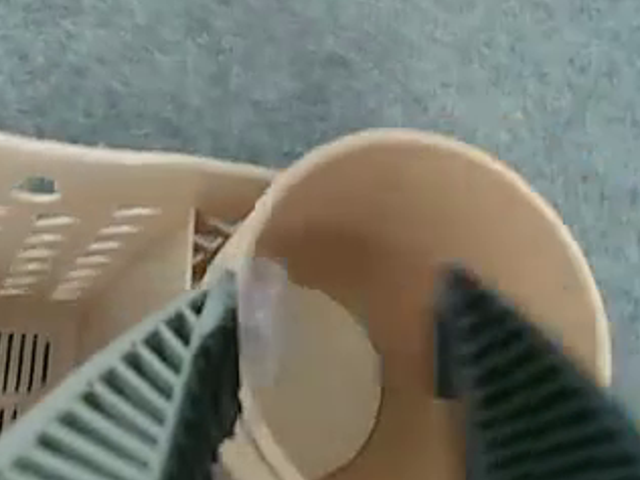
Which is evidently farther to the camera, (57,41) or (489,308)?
(57,41)

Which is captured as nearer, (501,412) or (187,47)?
(501,412)

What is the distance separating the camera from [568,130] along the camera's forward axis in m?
0.38

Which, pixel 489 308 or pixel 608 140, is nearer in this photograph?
pixel 489 308

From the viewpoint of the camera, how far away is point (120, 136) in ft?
1.11

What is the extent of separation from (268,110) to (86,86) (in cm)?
7.0

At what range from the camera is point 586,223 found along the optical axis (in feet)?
1.25

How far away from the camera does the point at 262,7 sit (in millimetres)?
361

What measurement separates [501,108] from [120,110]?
0.15 meters

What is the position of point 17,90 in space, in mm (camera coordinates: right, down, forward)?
(-110, -54, 331)

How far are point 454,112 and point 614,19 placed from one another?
0.322 feet

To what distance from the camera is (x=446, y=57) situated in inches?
14.07

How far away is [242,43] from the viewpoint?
1.179 ft

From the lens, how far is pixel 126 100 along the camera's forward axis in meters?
0.34

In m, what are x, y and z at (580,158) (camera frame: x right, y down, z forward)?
(0.108, -0.034, 0.382)

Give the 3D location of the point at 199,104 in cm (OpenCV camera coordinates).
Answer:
(-4.6, -5.2, 35.1)

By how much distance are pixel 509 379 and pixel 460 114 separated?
0.836 ft

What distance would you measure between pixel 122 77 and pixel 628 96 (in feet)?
0.70

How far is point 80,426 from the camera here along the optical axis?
0.341 ft

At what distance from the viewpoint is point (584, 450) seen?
0.10 metres
